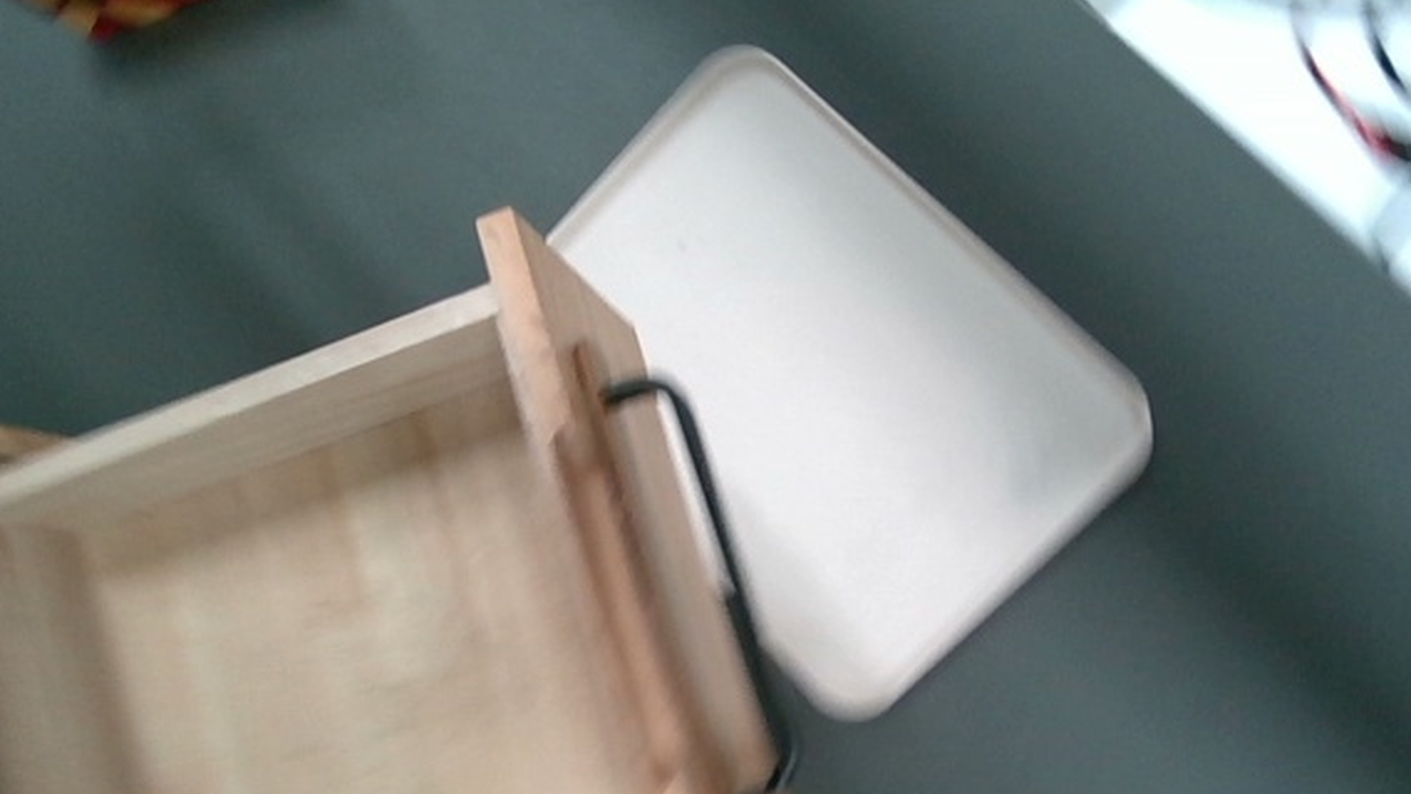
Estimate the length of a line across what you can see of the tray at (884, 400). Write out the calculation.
Actual size ≈ 38.6 cm
Edge pixels: (607, 172), (1021, 586)
Apparent size = √((1021 - 607)² + (586 - 172)²) = 585 px
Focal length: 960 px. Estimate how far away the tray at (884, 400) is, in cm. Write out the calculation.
Distance = focal length × actual size / apparent size = 960 × 38.6 / 585 = 63.3 cm
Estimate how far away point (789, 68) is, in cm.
62.4
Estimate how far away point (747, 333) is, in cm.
62.1
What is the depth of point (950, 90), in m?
0.605
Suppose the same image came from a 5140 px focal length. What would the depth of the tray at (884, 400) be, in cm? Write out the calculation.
Distance = focal length × actual size / apparent size = 5140 × 38.6 / 585 = 339.2 cm
